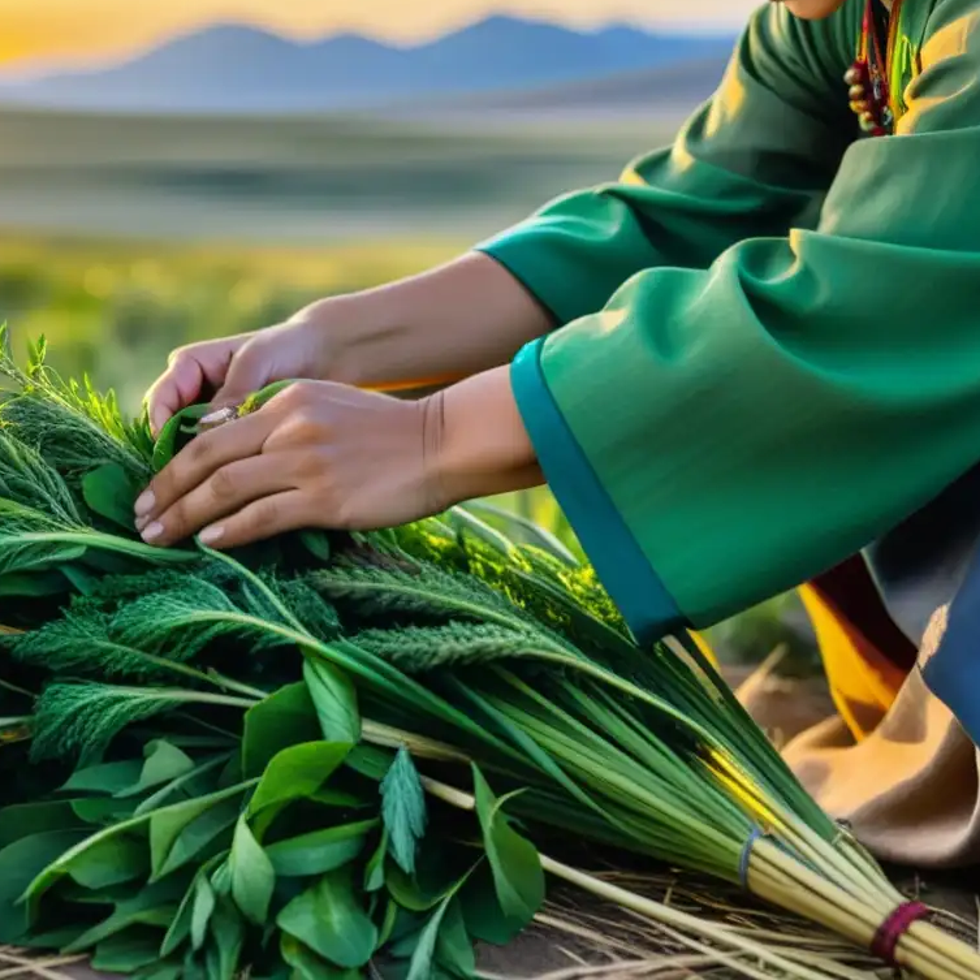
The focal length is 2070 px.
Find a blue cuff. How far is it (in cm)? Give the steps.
Location: (592, 505)
Opposite edges: (514, 357), (659, 639)
Span in pixels = √((659 - 514)² + (639 - 357)²) = 317 px
Actual span ≈ 17.2 cm
Distance from the camera = focal length × actual span / span in pixels = 2070 × 17.2 / 317 = 112.3 cm
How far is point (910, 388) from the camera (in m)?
1.108
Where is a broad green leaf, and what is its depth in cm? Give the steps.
Location: (509, 858)
Opposite edges: (475, 765), (531, 919)
Span in pixels = √((531 - 475)² + (919 - 765)²) = 164 px
Actual span ≈ 8.4 cm
Distance from the camera = focal length × actual span / span in pixels = 2070 × 8.4 / 164 = 106.0 cm
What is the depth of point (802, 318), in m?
1.112
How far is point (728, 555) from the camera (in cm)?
111.8
